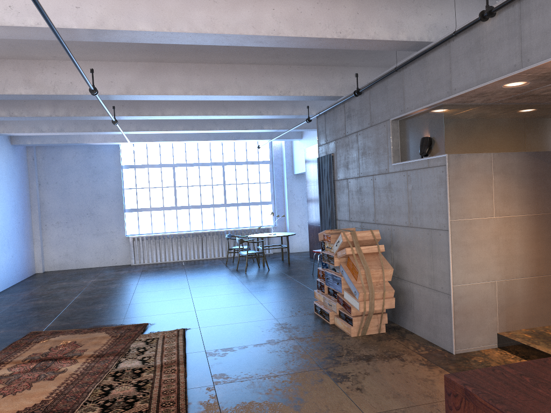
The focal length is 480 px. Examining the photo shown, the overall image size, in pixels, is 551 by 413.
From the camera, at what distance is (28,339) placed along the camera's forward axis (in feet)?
21.2

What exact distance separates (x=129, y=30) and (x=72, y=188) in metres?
10.6

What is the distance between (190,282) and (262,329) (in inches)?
178

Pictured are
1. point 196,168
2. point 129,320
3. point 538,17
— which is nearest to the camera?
point 538,17

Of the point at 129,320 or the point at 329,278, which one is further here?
the point at 129,320

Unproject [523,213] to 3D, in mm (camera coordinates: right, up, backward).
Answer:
(2534, 35, -5296)

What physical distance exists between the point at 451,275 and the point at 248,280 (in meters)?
6.01

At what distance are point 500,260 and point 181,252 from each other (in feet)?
36.6

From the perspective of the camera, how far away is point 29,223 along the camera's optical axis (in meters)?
13.2

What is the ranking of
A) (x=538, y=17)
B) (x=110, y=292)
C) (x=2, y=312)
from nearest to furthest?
1. (x=538, y=17)
2. (x=2, y=312)
3. (x=110, y=292)

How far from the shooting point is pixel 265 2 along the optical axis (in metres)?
4.94

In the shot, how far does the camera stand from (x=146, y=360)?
5.38m

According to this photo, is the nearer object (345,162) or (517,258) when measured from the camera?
(517,258)

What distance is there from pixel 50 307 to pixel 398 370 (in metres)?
6.77

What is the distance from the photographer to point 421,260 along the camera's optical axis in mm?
5662

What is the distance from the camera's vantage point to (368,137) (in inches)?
272

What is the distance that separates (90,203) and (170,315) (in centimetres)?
789

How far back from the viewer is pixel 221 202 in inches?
596

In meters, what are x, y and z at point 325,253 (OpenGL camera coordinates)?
(0.41, -0.51, -6.68)

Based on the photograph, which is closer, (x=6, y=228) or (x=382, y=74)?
(x=382, y=74)

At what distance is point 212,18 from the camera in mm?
4811

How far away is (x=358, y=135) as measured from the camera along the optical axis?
729cm

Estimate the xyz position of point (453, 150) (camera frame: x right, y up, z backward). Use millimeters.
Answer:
(1742, 731, -5270)
